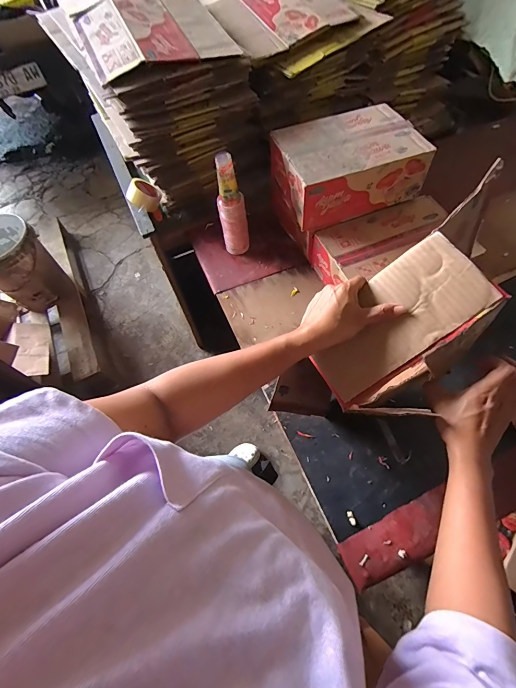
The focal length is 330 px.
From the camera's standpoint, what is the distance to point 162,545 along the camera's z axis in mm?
211

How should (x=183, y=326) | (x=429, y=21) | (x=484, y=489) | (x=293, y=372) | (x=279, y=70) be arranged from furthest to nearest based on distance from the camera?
(x=183, y=326), (x=429, y=21), (x=279, y=70), (x=293, y=372), (x=484, y=489)

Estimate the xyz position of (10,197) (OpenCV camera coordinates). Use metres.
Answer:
(-1.647, -0.979, 2.182)

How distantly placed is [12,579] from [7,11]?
2899 mm

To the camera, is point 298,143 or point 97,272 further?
point 97,272

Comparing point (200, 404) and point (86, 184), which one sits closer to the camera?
point (200, 404)

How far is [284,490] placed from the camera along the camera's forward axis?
51.34 inches

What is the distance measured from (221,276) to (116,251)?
1.222 m

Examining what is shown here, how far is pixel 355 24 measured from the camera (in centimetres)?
91.2

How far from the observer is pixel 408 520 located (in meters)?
0.650

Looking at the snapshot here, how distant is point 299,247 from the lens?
0.988 metres

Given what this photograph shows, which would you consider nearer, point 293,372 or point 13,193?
point 293,372

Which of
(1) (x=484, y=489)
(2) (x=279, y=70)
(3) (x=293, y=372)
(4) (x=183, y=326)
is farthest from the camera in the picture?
(4) (x=183, y=326)

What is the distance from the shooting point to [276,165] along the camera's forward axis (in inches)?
34.81

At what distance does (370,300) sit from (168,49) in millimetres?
824

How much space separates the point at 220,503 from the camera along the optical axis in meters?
0.265

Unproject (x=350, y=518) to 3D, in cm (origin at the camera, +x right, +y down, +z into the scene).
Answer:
(18.6, 35.1, 65.8)

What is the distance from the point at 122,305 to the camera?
1.766 m

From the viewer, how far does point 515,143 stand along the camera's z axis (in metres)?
1.128

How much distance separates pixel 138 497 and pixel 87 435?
2.98 inches

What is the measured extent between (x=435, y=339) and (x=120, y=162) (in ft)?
3.913

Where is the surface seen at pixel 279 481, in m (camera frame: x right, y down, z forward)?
(0.087, 0.553, 1.316)

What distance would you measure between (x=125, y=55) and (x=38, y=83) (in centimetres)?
194.2
